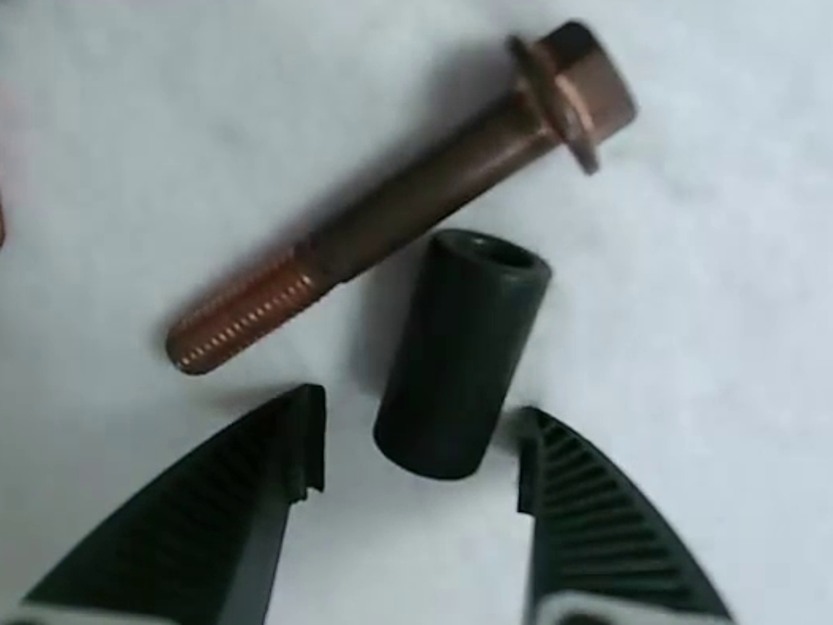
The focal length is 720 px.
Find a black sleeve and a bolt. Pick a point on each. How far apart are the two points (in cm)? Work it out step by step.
Black sleeve: pixel (460, 349), depth: about 11.7 cm
Bolt: pixel (399, 213), depth: about 11.3 cm
Gap in the image plane: about 2.4 cm
Depth gap = 11.7 - 11.3 = 0.4 cm
Total distance = sqrt(gap in the image plane^2 + depth gap^2) = sqrt(2.4^2 + 0.4^2) = 2.4 cm
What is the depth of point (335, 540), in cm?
15.5
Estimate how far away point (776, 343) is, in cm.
13.0
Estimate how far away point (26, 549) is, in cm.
16.1
